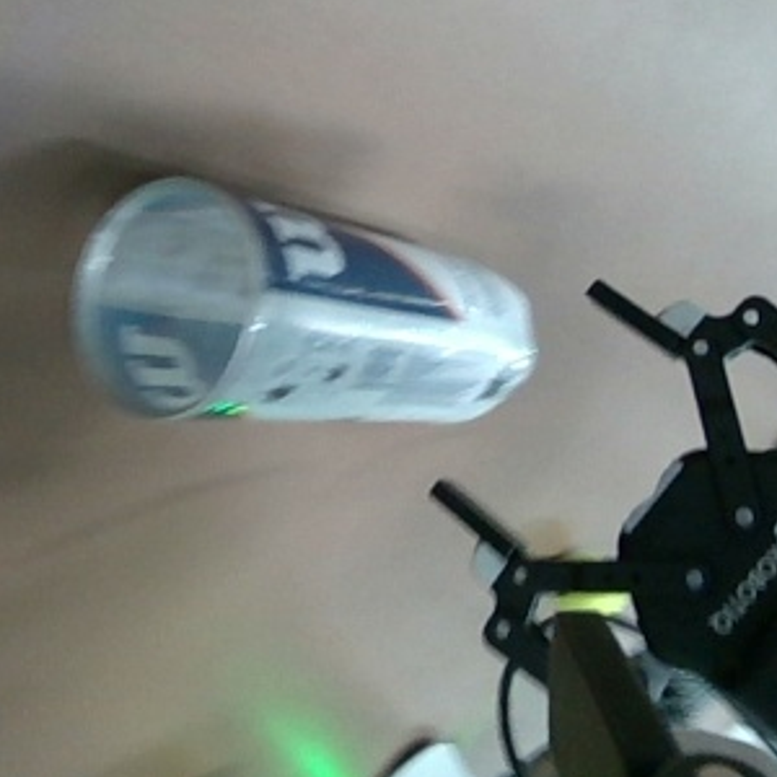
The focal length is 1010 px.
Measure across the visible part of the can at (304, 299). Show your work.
Real size ~ 6.7 cm
Edges: (302, 421), (306, 212)
Size in pixels = sqrt((306 - 302)**2 + (421 - 212)**2) = 209 px
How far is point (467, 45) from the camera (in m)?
0.411
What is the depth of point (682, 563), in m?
0.379
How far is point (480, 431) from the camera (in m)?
0.635
